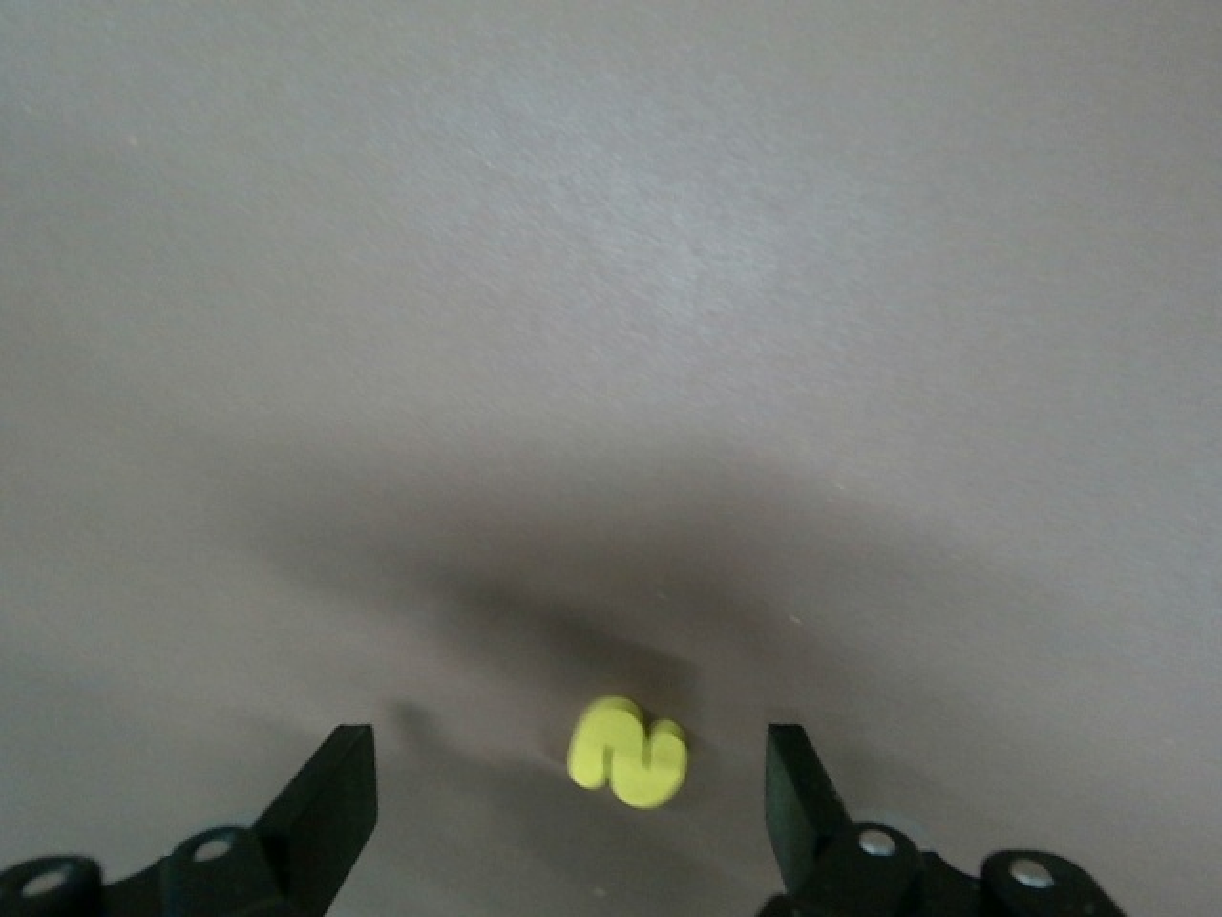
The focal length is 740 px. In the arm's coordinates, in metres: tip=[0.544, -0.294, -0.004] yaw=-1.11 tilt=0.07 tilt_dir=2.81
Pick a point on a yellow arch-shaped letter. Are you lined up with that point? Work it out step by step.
Yellow arch-shaped letter: at (613, 749)
Going straight down, the gripper lands at: (570, 746)
Offset right in the image ~ 0.009 m
Offset up in the image ~ 0.001 m
Image right, in the arm's axes = (cos(yaw), sin(yaw)) = (cos(-1.11), sin(-1.11)) = (0.445, -0.896)
Image up, in the arm's axes = (-sin(yaw), cos(yaw)) = (0.896, 0.445)
Move = offset right * image right + offset up * image up = 0.009 * (0.445, -0.896) + 0.001 * (0.896, 0.445) = (0.005, -0.008) m
Goal = tip + move = (0.544, -0.294) + (0.005, -0.008) = (0.549, -0.302) m
Length of the move = sqrt(0.005**2 + (-0.008)**2) = 0.009 m
Lined up (within 0.02 m)? 0.009 < 0.02, so yes
